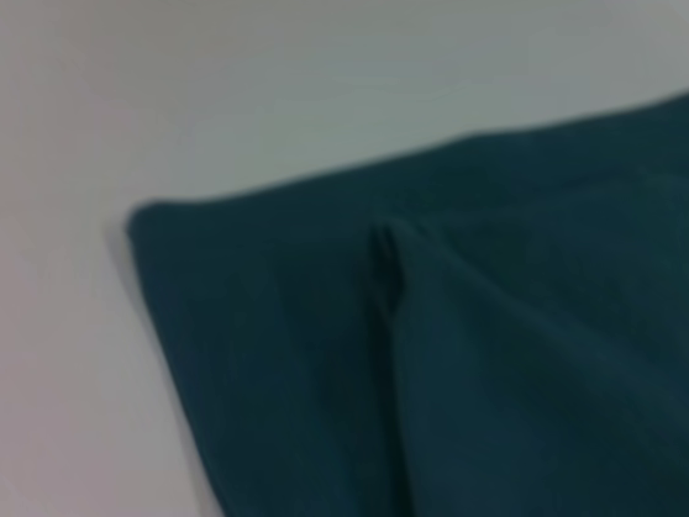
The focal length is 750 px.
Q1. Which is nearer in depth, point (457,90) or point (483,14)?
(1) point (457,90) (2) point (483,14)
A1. 1

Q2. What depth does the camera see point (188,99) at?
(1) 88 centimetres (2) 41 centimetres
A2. 2

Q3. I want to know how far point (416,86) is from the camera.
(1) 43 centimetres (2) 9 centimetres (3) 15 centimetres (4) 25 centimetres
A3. 1

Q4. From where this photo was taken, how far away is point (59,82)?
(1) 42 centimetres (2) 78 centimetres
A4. 1

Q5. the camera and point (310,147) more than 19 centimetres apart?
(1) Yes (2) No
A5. 1

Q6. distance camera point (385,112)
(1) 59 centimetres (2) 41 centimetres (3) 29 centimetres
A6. 2

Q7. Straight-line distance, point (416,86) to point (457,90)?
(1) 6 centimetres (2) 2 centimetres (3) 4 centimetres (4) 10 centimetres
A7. 2

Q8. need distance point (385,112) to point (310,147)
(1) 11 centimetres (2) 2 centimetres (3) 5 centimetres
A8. 3

